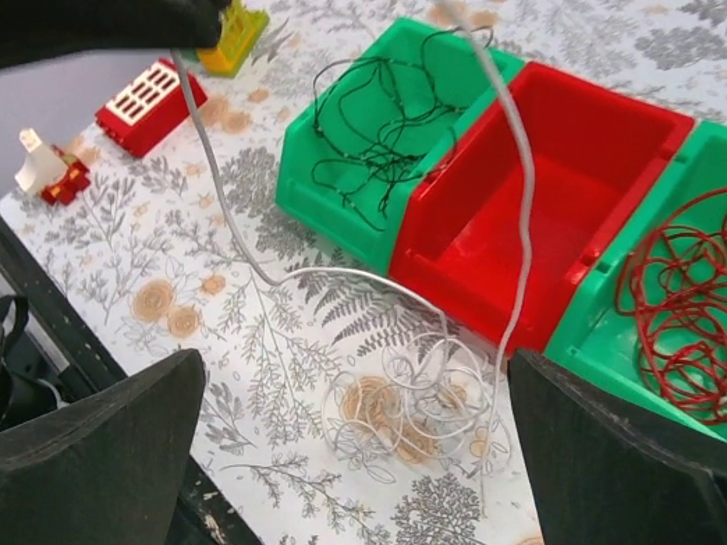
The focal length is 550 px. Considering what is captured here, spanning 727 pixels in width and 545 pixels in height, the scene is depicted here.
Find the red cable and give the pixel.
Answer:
(715, 294)

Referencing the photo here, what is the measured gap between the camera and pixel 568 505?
0.106 meters

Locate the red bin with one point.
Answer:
(548, 183)

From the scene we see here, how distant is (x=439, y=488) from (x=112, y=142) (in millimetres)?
487

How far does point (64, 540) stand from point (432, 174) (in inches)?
12.40

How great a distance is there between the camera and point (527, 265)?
39.0cm

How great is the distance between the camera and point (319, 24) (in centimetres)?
60.6

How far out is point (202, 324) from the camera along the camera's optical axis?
444 mm

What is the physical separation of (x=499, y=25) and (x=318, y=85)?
0.186 meters

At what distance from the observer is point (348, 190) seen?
473mm

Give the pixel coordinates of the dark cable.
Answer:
(380, 127)

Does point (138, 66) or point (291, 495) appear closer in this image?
point (291, 495)

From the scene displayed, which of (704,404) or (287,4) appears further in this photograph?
(287,4)

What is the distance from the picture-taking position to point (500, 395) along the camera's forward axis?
0.362m

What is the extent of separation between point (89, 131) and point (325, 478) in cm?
47.4

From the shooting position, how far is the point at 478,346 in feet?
1.253

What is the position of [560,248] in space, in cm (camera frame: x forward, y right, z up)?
(40.2, 14.4, 1.7)

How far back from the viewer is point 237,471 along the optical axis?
14.76 inches

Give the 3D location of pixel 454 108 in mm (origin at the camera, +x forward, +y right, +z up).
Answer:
(465, 77, 138)

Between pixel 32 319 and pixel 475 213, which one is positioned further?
pixel 32 319

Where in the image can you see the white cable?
[422, 396]
